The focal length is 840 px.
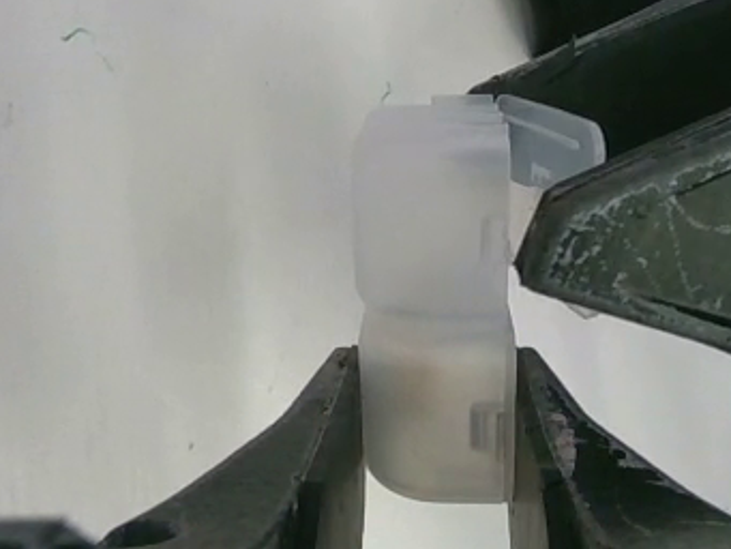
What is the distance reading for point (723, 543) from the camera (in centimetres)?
6.6

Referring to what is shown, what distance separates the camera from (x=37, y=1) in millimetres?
267

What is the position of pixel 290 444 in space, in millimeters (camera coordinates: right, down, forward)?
(-9, 20, 101)

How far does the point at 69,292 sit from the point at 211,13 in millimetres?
117

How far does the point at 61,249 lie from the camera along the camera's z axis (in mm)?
259

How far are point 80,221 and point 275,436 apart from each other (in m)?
0.180

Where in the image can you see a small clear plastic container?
(438,429)

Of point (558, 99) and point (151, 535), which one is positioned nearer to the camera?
point (151, 535)

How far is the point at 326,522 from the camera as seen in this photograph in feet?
0.289

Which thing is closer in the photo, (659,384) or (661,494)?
(661,494)

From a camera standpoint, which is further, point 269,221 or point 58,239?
point 269,221

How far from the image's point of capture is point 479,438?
0.117 m

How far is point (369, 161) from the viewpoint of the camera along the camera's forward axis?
11.3cm

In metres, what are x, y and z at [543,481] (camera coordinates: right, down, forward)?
(0.019, 0.022, 0.089)

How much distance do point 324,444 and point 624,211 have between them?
0.150 feet

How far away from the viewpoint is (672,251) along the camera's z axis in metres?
0.102

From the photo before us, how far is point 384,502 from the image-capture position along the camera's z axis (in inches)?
12.88

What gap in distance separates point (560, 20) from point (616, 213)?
0.352m
